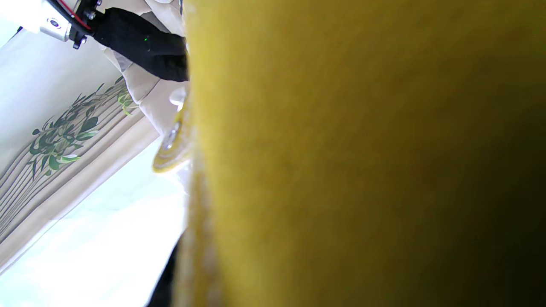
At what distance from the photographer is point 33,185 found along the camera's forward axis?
0.635 metres

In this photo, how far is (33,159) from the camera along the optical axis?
0.659 meters

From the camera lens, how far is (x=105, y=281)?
57.2 cm

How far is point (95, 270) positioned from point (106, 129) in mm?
364

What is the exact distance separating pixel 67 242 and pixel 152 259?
0.749ft

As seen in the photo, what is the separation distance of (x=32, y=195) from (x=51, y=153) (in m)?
0.120

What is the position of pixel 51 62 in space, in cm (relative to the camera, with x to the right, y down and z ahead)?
(-79.4, -33.7, 81.3)

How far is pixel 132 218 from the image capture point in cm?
57.3

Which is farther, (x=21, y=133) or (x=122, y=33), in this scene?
(x=21, y=133)

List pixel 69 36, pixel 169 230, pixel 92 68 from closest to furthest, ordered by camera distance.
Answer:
pixel 69 36, pixel 169 230, pixel 92 68

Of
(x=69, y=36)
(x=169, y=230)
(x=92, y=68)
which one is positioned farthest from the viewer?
(x=92, y=68)

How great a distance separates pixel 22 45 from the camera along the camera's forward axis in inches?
33.05

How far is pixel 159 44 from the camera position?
0.911 ft

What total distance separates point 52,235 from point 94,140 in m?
0.261

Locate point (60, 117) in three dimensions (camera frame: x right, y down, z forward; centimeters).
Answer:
(-67.5, -12.5, 72.3)

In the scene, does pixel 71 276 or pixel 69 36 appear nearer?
pixel 69 36

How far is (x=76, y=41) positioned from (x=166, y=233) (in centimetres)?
43.8

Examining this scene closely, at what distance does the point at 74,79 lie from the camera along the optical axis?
788 mm

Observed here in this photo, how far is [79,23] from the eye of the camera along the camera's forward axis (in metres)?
0.250

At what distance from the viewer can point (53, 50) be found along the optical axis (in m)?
0.823

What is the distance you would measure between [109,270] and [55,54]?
0.789 m

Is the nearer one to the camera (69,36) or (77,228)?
(69,36)

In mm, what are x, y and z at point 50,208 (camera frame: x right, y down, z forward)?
(-589, 133, 600)
